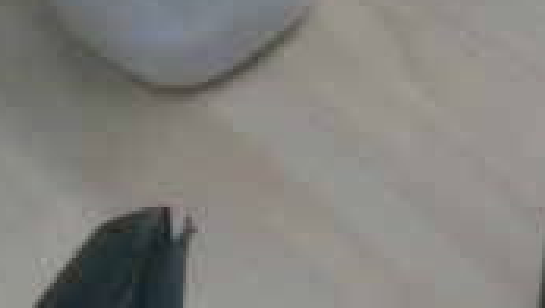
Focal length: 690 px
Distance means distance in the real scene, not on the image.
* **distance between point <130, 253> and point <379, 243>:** 11.3 cm
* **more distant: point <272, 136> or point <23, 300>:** Point <272, 136>
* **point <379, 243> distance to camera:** 17.4 cm
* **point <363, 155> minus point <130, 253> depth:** 12.3 cm
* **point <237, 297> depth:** 16.6 cm
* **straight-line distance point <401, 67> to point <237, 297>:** 9.3 cm
